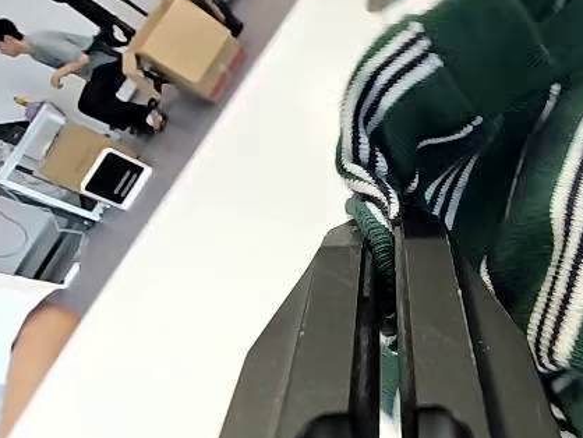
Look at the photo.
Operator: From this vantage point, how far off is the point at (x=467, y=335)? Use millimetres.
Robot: approximately 54 mm
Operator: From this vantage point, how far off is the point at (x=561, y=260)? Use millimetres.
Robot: approximately 75 mm
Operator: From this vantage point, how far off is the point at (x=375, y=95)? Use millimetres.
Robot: approximately 78 mm
